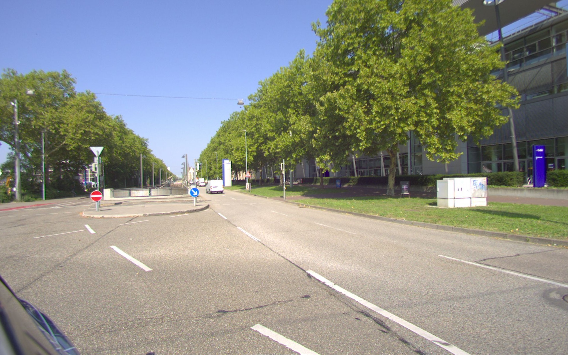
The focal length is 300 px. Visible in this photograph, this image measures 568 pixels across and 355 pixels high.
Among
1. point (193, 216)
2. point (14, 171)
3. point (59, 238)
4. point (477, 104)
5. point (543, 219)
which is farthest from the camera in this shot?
point (14, 171)

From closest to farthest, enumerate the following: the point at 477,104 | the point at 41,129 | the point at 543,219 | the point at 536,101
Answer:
1. the point at 543,219
2. the point at 477,104
3. the point at 536,101
4. the point at 41,129

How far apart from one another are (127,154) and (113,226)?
7036 centimetres

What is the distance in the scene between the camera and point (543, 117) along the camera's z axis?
3057 cm

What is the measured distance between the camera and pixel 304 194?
1277 inches

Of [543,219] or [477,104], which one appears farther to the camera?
[477,104]

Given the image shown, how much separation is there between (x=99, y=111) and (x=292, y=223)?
125 feet

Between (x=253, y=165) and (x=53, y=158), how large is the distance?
28254mm

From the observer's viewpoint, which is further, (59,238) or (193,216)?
(193,216)

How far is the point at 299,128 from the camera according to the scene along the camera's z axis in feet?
95.4

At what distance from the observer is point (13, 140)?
129 ft

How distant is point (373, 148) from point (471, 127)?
6.78 meters

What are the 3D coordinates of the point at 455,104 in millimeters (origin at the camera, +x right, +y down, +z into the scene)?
(10742, -4266, 18044)

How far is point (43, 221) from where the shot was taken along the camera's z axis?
15.3 metres

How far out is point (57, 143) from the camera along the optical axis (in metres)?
42.0

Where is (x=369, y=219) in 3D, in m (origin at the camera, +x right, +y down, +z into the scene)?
(3.99, 1.88, 13.17)

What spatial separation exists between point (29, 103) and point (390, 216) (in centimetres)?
4372

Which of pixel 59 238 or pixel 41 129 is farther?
pixel 41 129

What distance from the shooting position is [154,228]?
1104 centimetres

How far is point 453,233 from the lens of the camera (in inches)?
364

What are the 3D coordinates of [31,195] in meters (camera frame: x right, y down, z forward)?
(-32.01, 2.33, 38.09)

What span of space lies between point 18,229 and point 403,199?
21839 mm

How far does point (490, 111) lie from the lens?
17645 millimetres
